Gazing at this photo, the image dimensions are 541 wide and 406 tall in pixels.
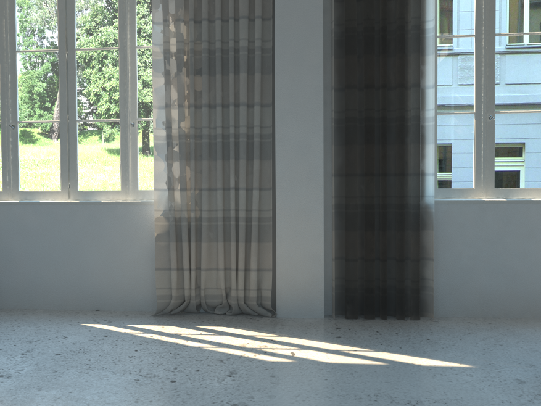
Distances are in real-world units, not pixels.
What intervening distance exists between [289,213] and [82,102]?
6.62 ft

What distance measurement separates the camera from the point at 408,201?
432 cm

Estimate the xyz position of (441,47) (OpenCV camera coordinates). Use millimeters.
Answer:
(1358, -1235, 4373)

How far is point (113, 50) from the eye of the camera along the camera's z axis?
4582 mm

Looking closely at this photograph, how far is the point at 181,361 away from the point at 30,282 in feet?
6.75

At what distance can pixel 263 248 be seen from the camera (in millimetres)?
4360

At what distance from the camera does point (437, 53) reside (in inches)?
172

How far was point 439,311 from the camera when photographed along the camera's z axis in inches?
171

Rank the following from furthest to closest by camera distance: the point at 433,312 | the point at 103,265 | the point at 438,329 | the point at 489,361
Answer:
the point at 103,265
the point at 433,312
the point at 438,329
the point at 489,361

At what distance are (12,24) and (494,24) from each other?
3.99m

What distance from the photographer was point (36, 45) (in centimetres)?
464

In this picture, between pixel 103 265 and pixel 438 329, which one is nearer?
pixel 438 329

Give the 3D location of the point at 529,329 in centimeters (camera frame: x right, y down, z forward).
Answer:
(185, 90, 396)

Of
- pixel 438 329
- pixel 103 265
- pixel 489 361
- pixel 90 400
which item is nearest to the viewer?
pixel 90 400

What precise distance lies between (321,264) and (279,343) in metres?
0.88

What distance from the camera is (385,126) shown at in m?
4.20

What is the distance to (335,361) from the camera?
10.6ft

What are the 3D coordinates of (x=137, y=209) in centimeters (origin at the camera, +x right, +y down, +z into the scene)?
(-111, 5, 451)

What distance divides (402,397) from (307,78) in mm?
2480

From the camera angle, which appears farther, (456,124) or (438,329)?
(456,124)

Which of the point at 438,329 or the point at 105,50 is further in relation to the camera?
the point at 105,50

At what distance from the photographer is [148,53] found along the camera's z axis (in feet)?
15.0

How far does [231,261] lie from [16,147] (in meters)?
2.14
